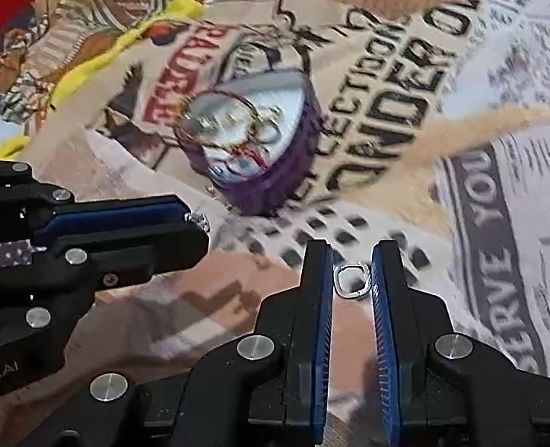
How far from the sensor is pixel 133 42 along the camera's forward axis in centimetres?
42.7

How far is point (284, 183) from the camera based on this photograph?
290mm

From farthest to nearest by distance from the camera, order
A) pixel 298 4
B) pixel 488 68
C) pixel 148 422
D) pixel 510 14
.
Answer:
pixel 298 4 > pixel 510 14 > pixel 488 68 > pixel 148 422

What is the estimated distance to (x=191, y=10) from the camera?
1.902ft

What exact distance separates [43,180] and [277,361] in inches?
13.74

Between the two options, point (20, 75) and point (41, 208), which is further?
point (20, 75)

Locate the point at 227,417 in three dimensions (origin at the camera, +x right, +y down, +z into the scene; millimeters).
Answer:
(-8, 31, 70)

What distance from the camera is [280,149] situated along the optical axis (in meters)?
0.287

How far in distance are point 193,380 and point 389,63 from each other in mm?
306

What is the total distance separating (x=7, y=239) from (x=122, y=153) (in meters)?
0.207

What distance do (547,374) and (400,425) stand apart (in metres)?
0.133

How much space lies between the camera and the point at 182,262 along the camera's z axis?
0.164 meters

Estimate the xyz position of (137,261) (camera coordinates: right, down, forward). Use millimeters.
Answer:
(-44, 13, 147)

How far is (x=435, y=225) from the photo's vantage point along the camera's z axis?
0.696 ft

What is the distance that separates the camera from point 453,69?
0.309 metres

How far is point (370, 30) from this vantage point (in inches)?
13.56

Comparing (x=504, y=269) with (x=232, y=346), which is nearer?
(x=232, y=346)
